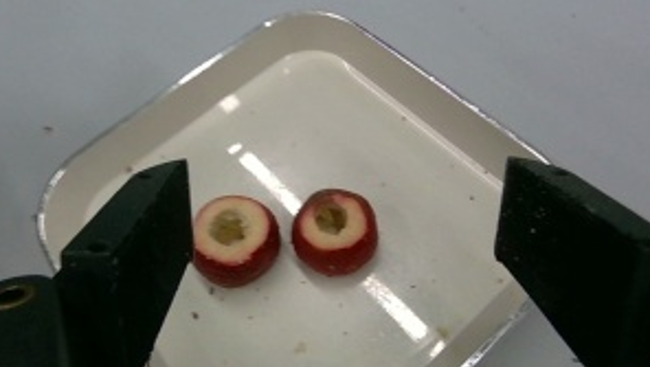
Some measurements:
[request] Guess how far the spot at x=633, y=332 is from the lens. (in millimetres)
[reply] 69 mm.
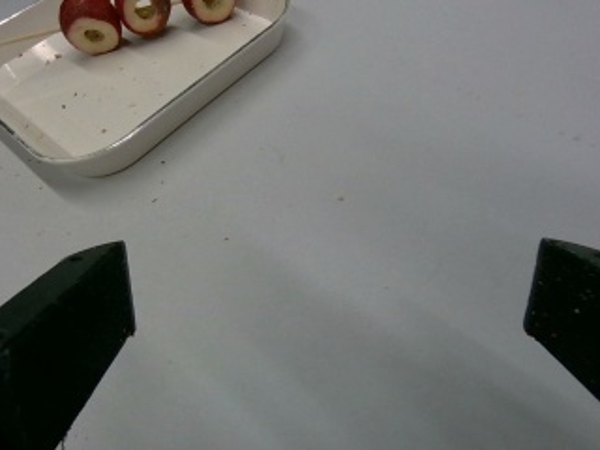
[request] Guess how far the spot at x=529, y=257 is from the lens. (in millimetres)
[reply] 137 mm.
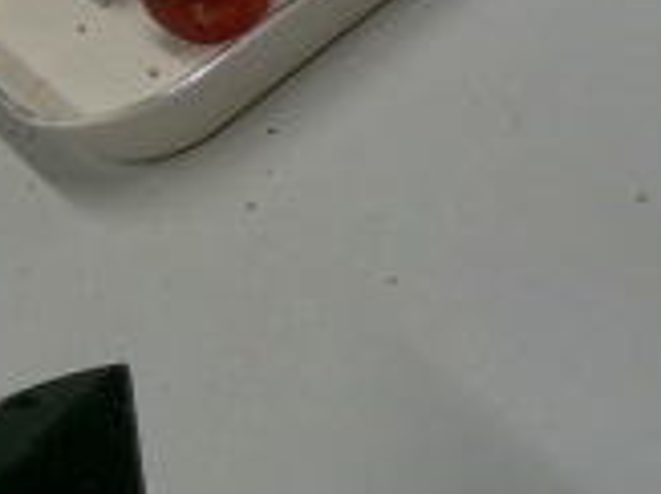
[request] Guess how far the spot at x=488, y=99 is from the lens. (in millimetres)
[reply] 180 mm.
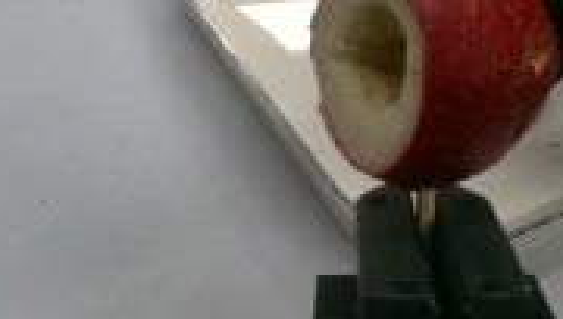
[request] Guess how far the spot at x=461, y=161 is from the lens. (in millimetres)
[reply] 76 mm.
